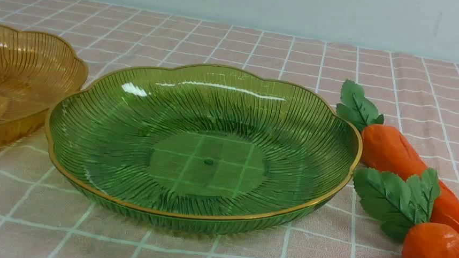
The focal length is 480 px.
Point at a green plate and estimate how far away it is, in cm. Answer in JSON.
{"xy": [202, 146], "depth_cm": 43.8}
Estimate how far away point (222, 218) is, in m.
0.303
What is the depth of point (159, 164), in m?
0.407
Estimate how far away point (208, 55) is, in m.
0.624
